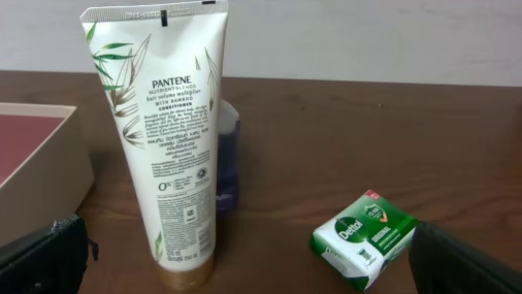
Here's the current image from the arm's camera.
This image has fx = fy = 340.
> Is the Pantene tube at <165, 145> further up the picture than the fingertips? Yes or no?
yes
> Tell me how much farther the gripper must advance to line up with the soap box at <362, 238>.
13.8 cm
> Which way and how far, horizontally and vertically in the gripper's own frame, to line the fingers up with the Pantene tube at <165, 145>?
left 4.6 cm, then down 2.2 cm
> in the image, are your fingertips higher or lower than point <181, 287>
higher
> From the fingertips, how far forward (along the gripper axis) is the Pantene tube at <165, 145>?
10.0 cm
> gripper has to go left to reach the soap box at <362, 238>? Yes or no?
no
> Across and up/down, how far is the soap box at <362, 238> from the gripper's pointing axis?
right 9.6 cm, then down 12.8 cm
